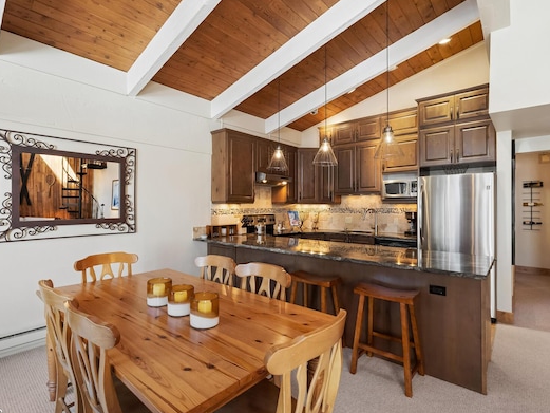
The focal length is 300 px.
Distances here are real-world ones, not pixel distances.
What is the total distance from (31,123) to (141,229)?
4.91ft

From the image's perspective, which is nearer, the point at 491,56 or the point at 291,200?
the point at 491,56

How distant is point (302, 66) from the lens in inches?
158

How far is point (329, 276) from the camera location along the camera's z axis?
294 cm

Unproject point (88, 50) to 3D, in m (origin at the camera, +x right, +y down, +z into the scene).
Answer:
(-1.86, -1.55, 2.94)

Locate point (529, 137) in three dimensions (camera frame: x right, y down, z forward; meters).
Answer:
(3.32, -0.90, 4.07)

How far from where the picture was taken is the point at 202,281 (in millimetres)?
2261

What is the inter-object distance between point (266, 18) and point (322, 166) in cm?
285

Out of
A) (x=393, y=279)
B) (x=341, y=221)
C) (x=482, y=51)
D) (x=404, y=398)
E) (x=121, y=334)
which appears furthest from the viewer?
(x=341, y=221)

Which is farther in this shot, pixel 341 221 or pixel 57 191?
pixel 341 221

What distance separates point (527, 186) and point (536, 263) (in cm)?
154

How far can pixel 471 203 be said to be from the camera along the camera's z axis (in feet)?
11.7

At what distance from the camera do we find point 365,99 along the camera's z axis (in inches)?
209

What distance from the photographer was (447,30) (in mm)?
3488

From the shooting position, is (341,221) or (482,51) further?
(341,221)

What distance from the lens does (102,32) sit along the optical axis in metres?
2.79

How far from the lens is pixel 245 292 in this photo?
2033 mm

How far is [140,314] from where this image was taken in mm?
1604

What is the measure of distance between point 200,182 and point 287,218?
2200mm

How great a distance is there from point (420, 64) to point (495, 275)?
311 cm

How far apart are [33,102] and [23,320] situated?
2.01 m

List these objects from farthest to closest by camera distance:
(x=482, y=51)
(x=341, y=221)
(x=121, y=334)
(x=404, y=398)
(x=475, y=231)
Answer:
(x=341, y=221) → (x=482, y=51) → (x=475, y=231) → (x=404, y=398) → (x=121, y=334)

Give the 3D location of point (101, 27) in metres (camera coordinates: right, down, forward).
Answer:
(-1.60, -1.65, 2.75)
